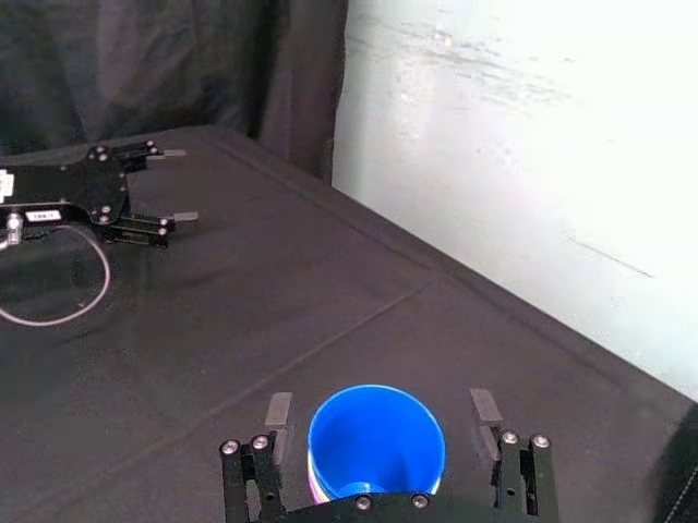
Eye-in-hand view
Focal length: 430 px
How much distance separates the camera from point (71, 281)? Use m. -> The camera is 0.430m from point (71, 281).
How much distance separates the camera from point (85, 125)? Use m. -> The camera is 0.703m from point (85, 125).
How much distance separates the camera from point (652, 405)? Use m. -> The camera is 0.356m from point (652, 405).
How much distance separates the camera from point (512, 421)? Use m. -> The camera is 0.336m from point (512, 421).
